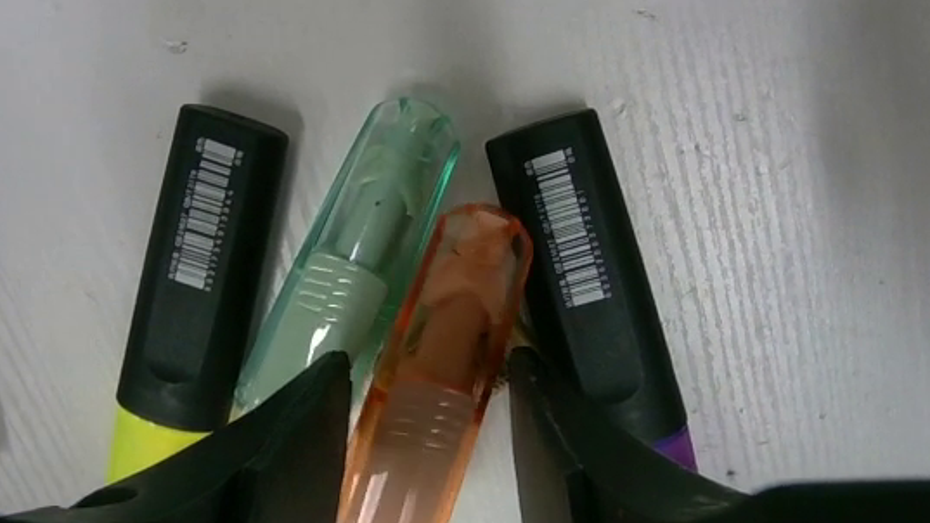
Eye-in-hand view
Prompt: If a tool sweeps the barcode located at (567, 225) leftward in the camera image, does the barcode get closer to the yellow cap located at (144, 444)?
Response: Yes.

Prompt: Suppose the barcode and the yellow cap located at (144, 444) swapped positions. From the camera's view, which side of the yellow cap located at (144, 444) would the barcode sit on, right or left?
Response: Left.

